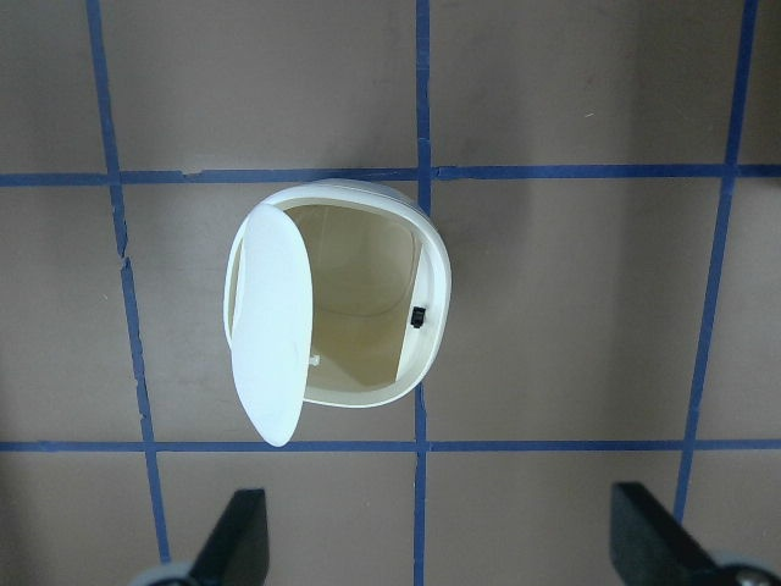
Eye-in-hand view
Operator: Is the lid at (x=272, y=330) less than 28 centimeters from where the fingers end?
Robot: yes
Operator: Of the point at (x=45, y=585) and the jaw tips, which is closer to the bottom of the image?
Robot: the point at (x=45, y=585)
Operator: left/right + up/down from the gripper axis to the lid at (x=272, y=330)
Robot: left 7.1 centimeters; up 3.0 centimeters
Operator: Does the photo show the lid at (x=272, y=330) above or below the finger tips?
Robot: above
